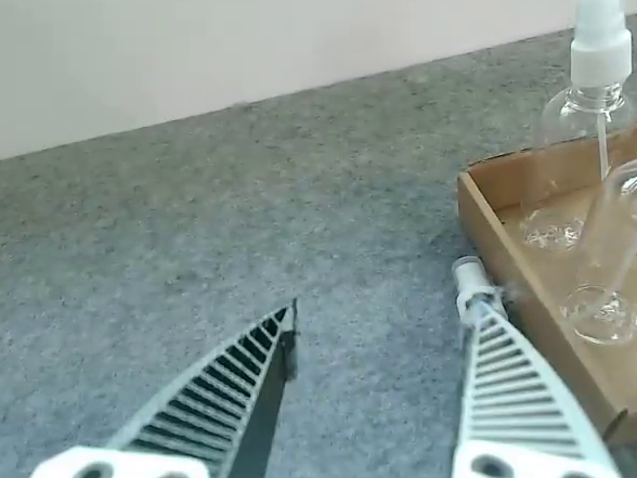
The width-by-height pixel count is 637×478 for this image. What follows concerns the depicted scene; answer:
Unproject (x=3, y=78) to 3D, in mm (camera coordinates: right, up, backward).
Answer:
(-265, 135, -410)

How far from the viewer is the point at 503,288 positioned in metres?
0.26

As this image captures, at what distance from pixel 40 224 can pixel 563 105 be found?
1.208ft

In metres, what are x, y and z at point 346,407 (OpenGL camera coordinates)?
(0.014, -0.084, -0.246)

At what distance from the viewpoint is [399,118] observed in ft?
1.31

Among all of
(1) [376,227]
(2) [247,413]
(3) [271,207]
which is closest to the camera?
(2) [247,413]

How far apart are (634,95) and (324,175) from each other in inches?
9.34

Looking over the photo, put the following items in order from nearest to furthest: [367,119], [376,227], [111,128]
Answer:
[376,227] → [367,119] → [111,128]

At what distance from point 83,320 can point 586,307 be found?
295mm

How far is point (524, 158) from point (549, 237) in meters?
0.05

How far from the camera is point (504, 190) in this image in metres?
0.30

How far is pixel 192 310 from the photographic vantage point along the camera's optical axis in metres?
0.30

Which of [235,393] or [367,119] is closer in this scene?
[235,393]

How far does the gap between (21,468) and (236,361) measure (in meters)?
0.22

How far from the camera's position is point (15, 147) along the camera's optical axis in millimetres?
453

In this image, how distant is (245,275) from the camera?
1.030 ft

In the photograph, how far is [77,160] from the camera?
43.4 centimetres

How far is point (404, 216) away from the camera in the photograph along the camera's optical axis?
326mm

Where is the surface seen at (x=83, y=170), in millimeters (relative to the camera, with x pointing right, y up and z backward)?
(-203, 59, -422)

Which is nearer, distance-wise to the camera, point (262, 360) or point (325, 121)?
point (262, 360)

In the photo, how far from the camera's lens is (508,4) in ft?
1.40

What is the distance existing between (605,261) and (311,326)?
6.02 inches

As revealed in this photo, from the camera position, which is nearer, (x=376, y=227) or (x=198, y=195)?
(x=376, y=227)
